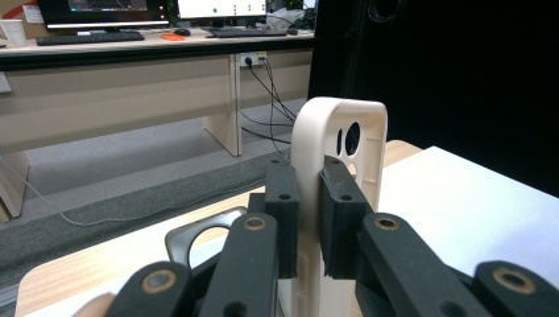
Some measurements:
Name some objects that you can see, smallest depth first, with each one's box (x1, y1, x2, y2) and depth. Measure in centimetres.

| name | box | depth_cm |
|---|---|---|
| wooden office desk | [16, 141, 421, 316] | 36.2 |
| wooden office desk | [0, 29, 314, 217] | 127.5 |
| black keyboard | [36, 32, 145, 46] | 144.0 |
| black keyboard | [210, 29, 286, 38] | 161.3 |
| white power outlet | [240, 52, 266, 67] | 163.4 |

